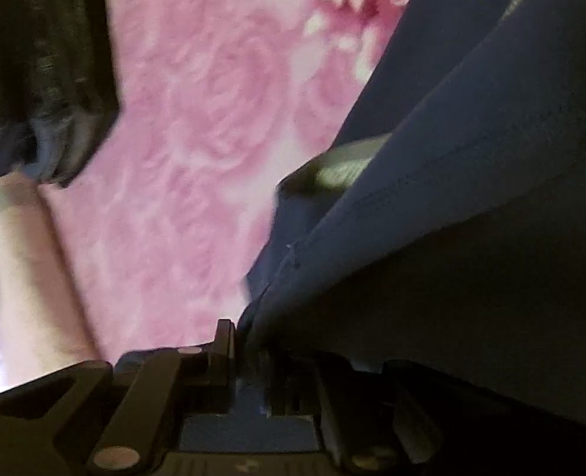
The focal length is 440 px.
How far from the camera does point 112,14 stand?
44.6cm

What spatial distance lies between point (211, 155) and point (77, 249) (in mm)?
459

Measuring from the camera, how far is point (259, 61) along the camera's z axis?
0.862ft

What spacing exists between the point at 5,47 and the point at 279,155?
1.282 feet

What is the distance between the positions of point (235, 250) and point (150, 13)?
251 millimetres

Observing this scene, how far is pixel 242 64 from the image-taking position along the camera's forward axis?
277 mm

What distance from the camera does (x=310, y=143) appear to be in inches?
9.55

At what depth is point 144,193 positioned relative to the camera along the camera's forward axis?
1.397 ft

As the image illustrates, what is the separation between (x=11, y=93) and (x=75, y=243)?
1.078ft

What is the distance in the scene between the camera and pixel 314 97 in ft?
0.77

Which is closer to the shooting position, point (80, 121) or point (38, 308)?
point (80, 121)

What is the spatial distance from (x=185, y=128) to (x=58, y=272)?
19.05 inches

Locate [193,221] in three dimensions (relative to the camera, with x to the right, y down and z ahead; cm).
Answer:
(-8.1, -1.4, 35.5)

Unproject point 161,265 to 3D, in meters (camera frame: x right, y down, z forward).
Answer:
(-0.127, 0.027, 0.415)

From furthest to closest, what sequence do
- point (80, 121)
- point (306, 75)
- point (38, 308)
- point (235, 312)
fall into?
point (38, 308), point (80, 121), point (235, 312), point (306, 75)

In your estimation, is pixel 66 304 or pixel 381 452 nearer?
pixel 381 452

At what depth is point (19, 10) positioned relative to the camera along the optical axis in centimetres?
41.3

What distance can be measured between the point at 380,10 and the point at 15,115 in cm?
40.9

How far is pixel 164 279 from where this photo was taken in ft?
1.37

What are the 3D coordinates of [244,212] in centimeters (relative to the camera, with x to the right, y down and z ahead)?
(-3.3, -1.7, 29.8)

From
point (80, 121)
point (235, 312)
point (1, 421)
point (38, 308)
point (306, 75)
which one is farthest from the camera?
point (38, 308)

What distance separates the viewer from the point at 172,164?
36.9cm

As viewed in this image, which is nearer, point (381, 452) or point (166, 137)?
point (381, 452)
